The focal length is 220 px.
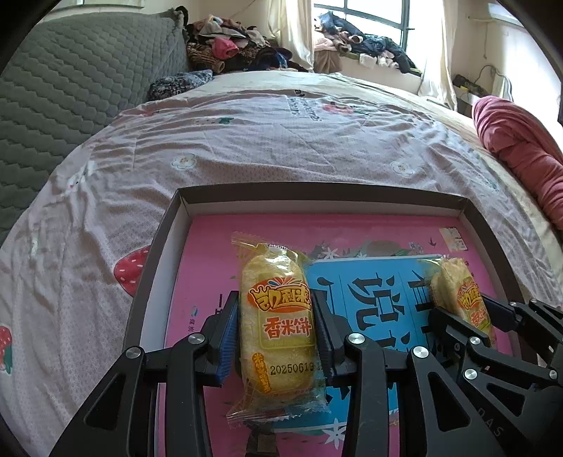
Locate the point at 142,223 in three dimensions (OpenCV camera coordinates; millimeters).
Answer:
(-128, -16, 176)

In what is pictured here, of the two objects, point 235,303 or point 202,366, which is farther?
point 235,303

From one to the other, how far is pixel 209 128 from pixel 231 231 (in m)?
0.223

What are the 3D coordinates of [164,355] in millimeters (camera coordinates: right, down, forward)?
(-45, 45, 69)

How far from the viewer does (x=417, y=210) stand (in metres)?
0.182

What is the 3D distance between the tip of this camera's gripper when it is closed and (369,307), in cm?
6.2

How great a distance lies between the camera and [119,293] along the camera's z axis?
0.134 m

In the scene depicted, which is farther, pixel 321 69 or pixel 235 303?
pixel 321 69

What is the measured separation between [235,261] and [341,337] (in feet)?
0.316

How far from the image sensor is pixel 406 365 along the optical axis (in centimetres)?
6.2

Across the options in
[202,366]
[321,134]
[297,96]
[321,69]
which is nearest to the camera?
[202,366]

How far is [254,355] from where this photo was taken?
0.285 ft

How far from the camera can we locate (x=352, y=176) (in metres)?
0.219

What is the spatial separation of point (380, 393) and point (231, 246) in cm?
13.8

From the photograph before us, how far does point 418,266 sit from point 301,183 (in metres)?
0.120

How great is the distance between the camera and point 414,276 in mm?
146

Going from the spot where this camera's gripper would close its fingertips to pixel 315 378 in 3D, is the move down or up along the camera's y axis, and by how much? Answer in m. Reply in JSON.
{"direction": "down", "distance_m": 0.029}

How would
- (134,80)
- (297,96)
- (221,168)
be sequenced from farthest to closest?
(134,80)
(297,96)
(221,168)

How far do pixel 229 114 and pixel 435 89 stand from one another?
2658 millimetres

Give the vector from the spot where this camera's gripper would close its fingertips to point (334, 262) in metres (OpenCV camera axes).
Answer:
(0.041, -0.019, 0.024)

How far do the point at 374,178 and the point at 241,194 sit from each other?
0.150 m

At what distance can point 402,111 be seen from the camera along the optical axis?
461 millimetres

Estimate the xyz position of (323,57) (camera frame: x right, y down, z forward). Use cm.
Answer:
(45.2, -185.3, 156.8)

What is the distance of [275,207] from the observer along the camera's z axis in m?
0.179

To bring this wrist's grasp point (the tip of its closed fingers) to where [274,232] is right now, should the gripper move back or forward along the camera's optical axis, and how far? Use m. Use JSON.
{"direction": "forward", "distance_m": 0.039}

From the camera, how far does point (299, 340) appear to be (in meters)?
0.092

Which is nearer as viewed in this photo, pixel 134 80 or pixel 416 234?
pixel 416 234
